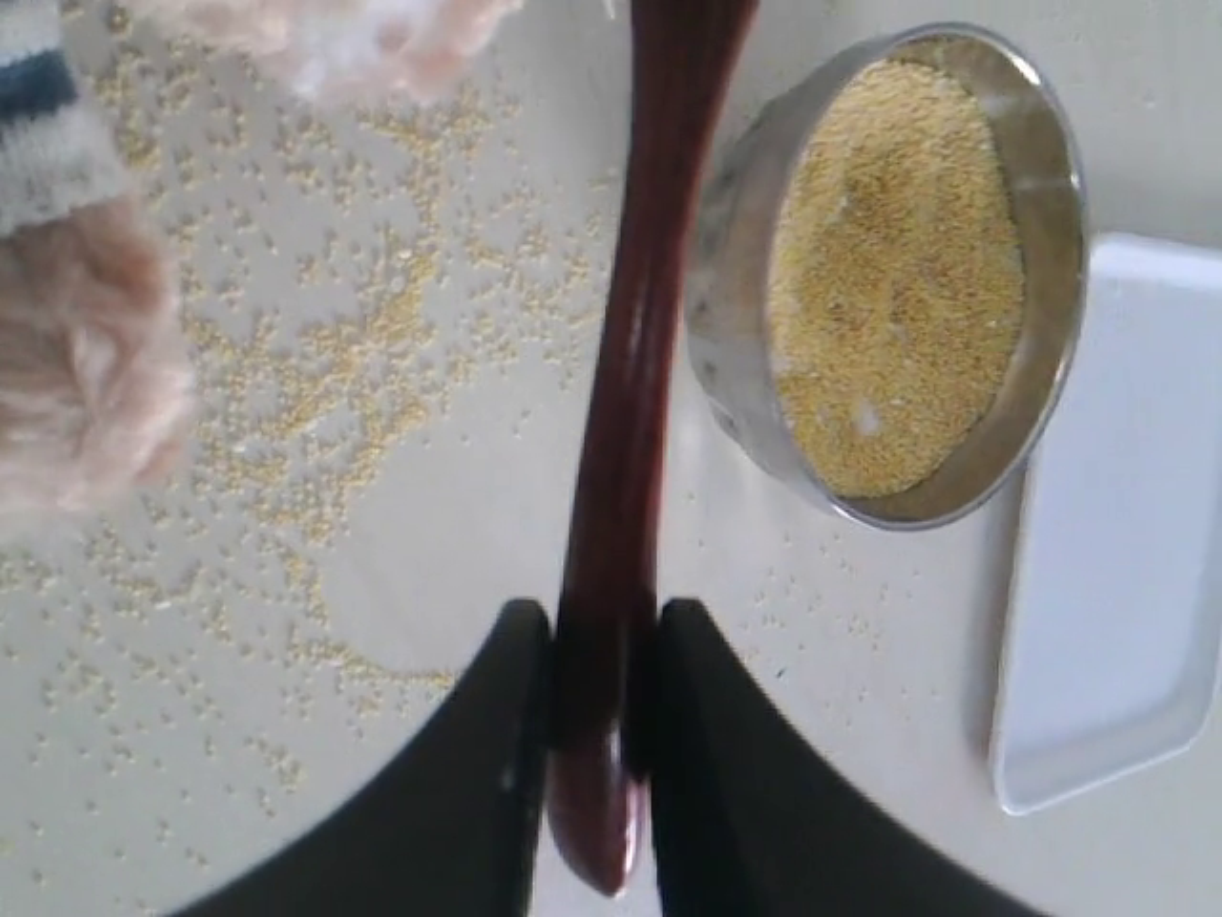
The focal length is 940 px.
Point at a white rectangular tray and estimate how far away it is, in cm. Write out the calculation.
Position in the image: (1114, 625)
Opposite edges: (1094, 787), (1164, 243)
Span in pixels = √((1164 - 1094)² + (787 - 243)²) = 548 px
Physical span ≈ 26.2 cm
Distance = focal length × physical span / span in pixels = 940 × 26.2 / 548 = 44.9 cm
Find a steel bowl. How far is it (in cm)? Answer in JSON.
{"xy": [1041, 167], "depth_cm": 28.8}
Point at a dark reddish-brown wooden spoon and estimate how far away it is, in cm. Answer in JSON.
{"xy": [684, 39], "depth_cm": 10.6}
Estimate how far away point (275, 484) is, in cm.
23.8
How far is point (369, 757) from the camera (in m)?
0.265
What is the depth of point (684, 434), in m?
0.307
